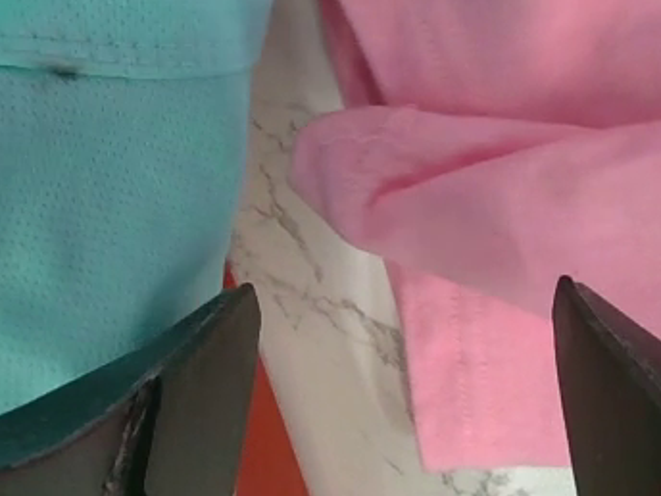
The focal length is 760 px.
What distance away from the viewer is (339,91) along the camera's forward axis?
191mm

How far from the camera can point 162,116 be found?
12.7cm

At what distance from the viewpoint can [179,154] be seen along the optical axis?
131mm

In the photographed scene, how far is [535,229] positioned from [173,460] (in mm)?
99

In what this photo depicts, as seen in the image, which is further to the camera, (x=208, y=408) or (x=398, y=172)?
(x=398, y=172)

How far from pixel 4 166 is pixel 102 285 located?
0.024m

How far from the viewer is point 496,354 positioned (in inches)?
7.93

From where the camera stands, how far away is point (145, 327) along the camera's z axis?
0.132 metres

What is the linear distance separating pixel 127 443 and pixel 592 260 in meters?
0.121

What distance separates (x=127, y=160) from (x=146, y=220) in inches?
0.42

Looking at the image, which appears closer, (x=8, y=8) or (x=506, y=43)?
(x=8, y=8)

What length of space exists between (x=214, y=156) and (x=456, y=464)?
12.8 centimetres

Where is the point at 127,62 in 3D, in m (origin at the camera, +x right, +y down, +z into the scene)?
(-0.031, -0.029, 0.120)

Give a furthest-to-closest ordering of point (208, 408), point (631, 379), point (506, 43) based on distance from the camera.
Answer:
1. point (506, 43)
2. point (208, 408)
3. point (631, 379)

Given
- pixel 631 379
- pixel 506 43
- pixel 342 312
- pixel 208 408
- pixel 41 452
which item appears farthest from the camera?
pixel 342 312

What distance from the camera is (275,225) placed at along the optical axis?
0.709ft

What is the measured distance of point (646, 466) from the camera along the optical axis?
0.299 ft

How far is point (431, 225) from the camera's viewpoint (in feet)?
0.550

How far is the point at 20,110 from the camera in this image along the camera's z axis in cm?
11.3

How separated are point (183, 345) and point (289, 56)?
3.94 inches

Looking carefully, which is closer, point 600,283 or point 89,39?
point 89,39

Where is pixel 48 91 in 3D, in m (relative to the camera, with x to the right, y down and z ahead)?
(-0.041, -0.023, 0.114)

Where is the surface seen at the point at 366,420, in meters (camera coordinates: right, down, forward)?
(0.012, 0.054, 0.240)
